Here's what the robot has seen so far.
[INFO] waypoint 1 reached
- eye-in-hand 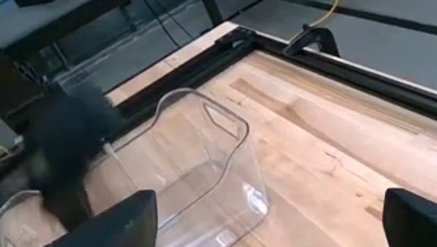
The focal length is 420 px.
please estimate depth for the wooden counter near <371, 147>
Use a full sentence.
The wooden counter near <371, 147> sits 46.9 cm from the camera.
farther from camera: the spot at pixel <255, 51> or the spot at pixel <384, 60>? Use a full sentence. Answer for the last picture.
Depth comparison of the spot at pixel <255, 51> and the spot at pixel <384, 60>: the farther is the spot at pixel <384, 60>.
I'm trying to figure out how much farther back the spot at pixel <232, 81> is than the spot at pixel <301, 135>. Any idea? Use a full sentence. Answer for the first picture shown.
With the spot at pixel <301, 135> set to zero depth, the spot at pixel <232, 81> sits at 17.6 cm.
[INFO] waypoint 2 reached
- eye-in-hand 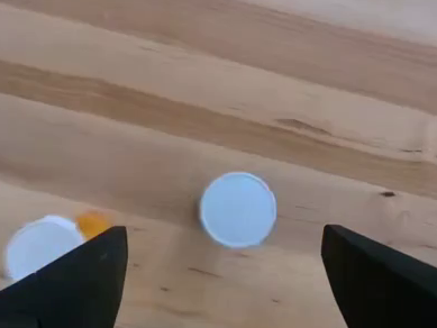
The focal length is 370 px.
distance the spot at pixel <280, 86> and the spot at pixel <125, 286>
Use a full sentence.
The actual distance between the spot at pixel <280, 86> and the spot at pixel <125, 286> is close to 12.7 cm.
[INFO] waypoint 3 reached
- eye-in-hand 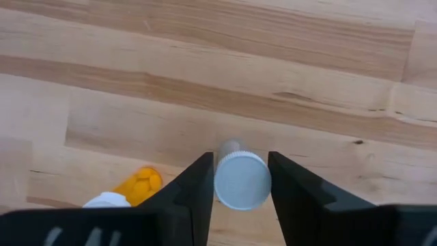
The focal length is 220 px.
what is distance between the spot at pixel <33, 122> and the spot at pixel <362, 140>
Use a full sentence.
The spot at pixel <33, 122> and the spot at pixel <362, 140> are 23.2 cm apart.
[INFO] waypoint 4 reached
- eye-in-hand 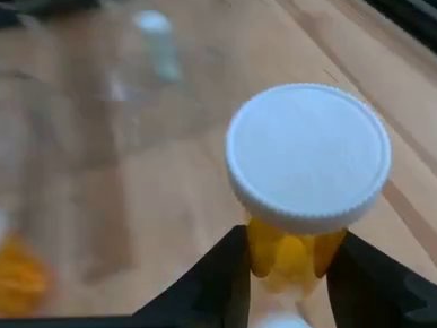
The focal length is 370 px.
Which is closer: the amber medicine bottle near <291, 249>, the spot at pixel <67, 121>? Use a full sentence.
The amber medicine bottle near <291, 249> and the spot at pixel <67, 121> differ in depth, and the closer of them is the amber medicine bottle near <291, 249>.
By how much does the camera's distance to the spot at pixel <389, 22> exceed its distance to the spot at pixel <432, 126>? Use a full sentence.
The difference in camera distance, the spot at pixel <389, 22> minus the spot at pixel <432, 126>, is 12.0 cm.
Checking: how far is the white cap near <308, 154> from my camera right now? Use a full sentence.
The white cap near <308, 154> sits 6.3 cm from the camera.
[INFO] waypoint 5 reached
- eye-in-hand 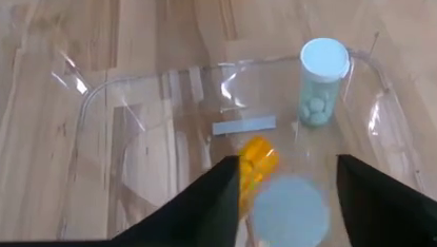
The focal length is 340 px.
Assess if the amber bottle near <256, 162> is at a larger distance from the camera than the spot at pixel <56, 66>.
nope
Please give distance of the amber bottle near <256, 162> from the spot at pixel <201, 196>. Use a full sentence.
Between the amber bottle near <256, 162> and the spot at pixel <201, 196>, the distance is 11.6 cm.
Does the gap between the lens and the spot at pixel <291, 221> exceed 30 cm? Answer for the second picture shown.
nope
